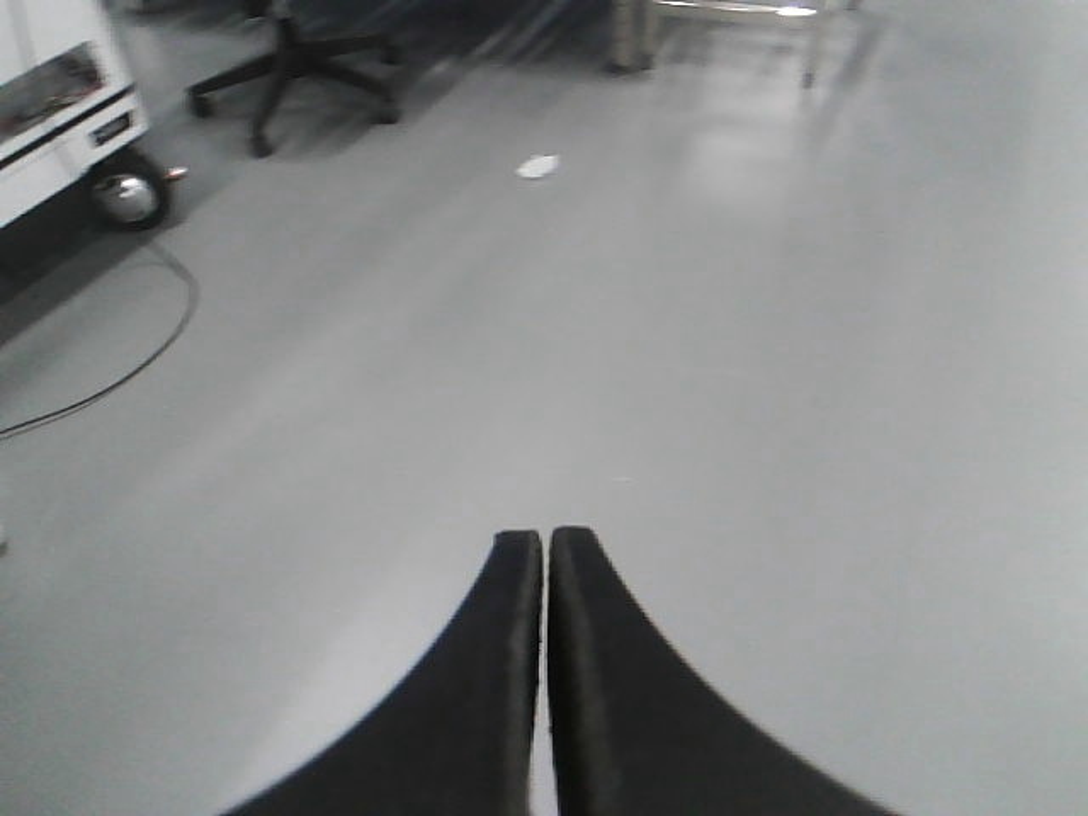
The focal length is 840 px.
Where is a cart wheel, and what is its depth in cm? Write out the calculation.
Pixel: (130, 194)
Edge pixels: (96, 208), (161, 176)
Span in pixels = √((161 − 96)² + (208 − 176)²) = 72 px
Real span ≈ 16.6 cm
Depth = focal length × real span ÷ span in pixels = 840 × 16.6 ÷ 72 = 193.7 cm
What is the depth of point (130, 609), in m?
1.290
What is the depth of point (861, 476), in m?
1.356
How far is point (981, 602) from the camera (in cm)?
118.5
